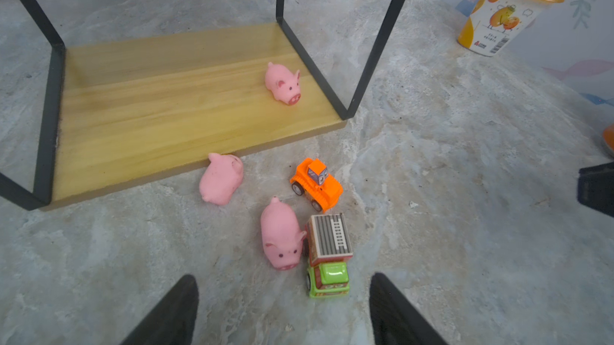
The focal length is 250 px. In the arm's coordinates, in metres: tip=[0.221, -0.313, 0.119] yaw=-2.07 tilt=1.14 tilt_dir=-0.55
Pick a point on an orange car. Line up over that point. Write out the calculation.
Orange car: at (315, 183)
Going straight down, the gripper lands at: (266, 321)
Gap right in the image ≈ 0.038 m
Gap up in the image ≈ 0.093 m
Image right, in the arm's axes = (cos(yaw), sin(yaw)) = (cos(-2.07), sin(-2.07)) = (-0.479, -0.878)
Image up, in the arm's axes = (-sin(yaw), cos(yaw)) = (0.878, -0.479)
Move = gap right · image right + gap up · image up = 0.038 · (-0.479, -0.878) + 0.093 · (0.878, -0.479) = (0.063, -0.078) m
Goal = tip + move = (0.221, -0.313) + (0.063, -0.078) = (0.284, -0.391) m
Length of the move = √(0.063² + (-0.078)²) = 0.100 m
Lined up already (within 0.02 m)? 0.100 ≥ 0.02, so no
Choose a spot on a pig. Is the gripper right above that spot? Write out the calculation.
Pig: at (283, 83)
Going straight down, the gripper lands at: (266, 321)
Gap right in the image ≈ 0.009 m
Gap up in the image ≈ 0.195 m
Image right, in the arm's axes = (cos(yaw), sin(yaw)) = (cos(-2.07), sin(-2.07)) = (-0.479, -0.878)
Image up, in the arm's axes = (-sin(yaw), cos(yaw)) = (0.878, -0.479)
Move = gap right · image right + gap up · image up = 0.009 · (-0.479, -0.878) + 0.195 · (0.878, -0.479) = (0.167, -0.101) m
Goal = tip + move = (0.221, -0.313) + (0.167, -0.101) = (0.388, -0.414) m
Length of the move = √(0.167² + (-0.101)²) = 0.195 m
Lined up (within 0.02 m)? 0.195 ≥ 0.02, so no
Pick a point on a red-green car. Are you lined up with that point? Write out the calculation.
Red-green car: at (328, 254)
Going straight down, the gripper lands at: (266, 321)
Gap right in the image ≈ 0.040 m
Gap up in the image ≈ 0.033 m
Image right, in the arm's axes = (cos(yaw), sin(yaw)) = (cos(-2.07), sin(-2.07)) = (-0.479, -0.878)
Image up, in the arm's axes = (-sin(yaw), cos(yaw)) = (0.878, -0.479)
Move = gap right · image right + gap up · image up = 0.040 · (-0.479, -0.878) + 0.033 · (0.878, -0.479) = (0.010, -0.051) m
Goal = tip + move = (0.221, -0.313) + (0.010, -0.051) = (0.231, -0.364) m
Length of the move = √(0.010² + (-0.051)²) = 0.052 m
Lined up (within 0.02 m)? 0.052 ≥ 0.02, so no
